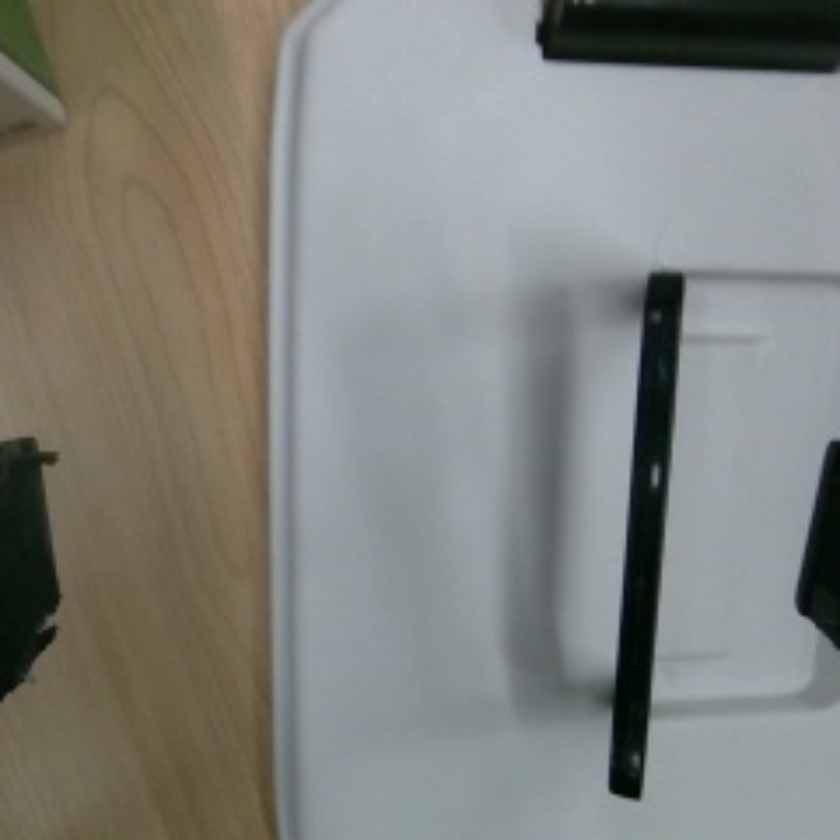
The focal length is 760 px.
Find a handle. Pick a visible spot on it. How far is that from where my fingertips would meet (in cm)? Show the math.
Where the fingertips would meet: at (422, 463), depth ≈ 11.2 cm
Handle: at (666, 285), depth ≈ 13.6 cm
Forward = object depth - fingertip depth = 13.6 - 11.2 = 2.4 cm
Right of the fingertips ≈ 4.6 cm
Down from the fingertips ≈ -3.1 cm
Total distance = √(forward² + right² + down²) = √(2.4² + 4.6² + (-3.1)²) = 6.0 cm
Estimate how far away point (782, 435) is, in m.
0.184
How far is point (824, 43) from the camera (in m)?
0.161
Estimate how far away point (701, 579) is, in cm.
18.7
